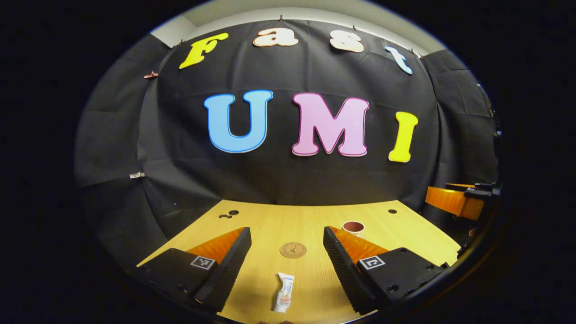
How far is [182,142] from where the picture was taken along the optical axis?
1.938 ft

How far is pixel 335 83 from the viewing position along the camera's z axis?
0.537m

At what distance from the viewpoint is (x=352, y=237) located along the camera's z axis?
0.369ft

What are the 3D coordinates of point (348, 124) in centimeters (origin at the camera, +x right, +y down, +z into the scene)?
(27.4, -21.3, 58.4)

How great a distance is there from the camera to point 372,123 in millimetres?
576

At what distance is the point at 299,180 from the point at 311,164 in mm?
106

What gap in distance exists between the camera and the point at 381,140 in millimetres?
597

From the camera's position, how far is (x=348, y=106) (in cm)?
56.0

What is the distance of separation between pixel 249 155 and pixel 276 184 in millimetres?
204

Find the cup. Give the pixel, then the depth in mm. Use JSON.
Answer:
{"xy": [353, 227], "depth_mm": 410}

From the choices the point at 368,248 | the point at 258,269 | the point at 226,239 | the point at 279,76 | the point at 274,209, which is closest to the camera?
the point at 368,248

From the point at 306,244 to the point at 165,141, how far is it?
883 millimetres

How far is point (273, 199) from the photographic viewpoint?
710 mm

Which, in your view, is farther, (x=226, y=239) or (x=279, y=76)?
(x=279, y=76)

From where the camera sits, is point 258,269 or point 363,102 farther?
point 363,102

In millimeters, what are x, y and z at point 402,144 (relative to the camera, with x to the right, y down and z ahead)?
(617, -134, 586)

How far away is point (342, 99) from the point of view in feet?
1.824

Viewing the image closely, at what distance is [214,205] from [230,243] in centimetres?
70.6
